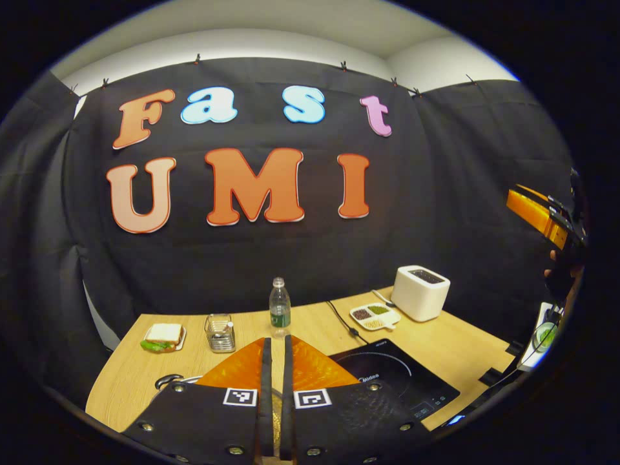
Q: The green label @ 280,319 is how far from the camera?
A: Around 513 mm.
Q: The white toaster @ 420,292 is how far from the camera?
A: Around 558 mm.
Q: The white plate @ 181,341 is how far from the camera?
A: Around 402 mm.
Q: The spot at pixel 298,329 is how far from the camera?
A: Around 551 mm.
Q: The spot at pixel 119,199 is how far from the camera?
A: Around 484 mm.
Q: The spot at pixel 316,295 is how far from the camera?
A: Around 821 mm.
